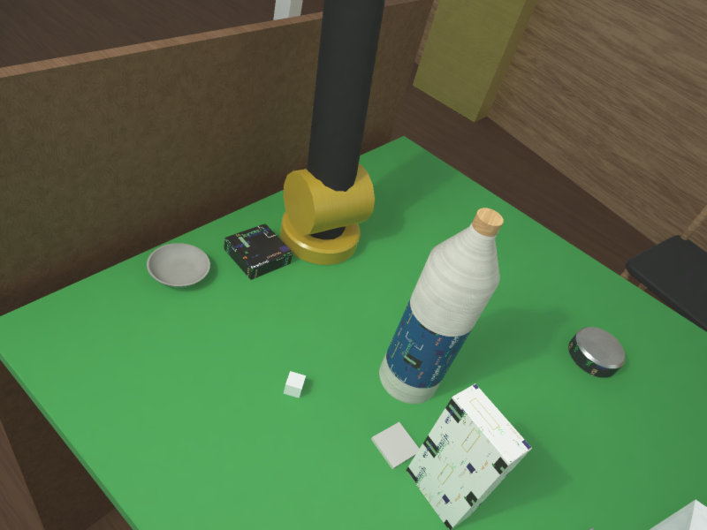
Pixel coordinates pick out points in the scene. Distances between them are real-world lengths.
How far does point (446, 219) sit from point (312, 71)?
0.388m

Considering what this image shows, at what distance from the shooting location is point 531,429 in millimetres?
800

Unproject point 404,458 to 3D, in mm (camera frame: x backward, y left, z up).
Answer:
(-715, -66, -250)

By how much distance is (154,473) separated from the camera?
637mm

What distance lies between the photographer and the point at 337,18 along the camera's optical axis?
0.730 m

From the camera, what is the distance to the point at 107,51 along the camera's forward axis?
0.686m

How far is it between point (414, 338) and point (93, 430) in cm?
40.2

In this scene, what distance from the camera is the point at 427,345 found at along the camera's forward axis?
69.8cm

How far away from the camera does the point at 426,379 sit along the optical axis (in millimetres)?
744

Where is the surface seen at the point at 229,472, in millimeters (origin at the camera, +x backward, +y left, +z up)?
(-658, 147, -246)

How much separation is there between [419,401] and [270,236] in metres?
0.363

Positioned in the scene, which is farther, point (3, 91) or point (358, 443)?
point (358, 443)

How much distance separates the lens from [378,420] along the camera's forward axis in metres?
0.754

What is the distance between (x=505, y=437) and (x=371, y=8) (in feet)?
1.807

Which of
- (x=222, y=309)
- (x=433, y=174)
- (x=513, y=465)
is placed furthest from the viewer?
(x=433, y=174)

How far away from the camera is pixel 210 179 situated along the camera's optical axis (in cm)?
95.4

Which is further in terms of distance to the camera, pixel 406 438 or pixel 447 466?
pixel 406 438
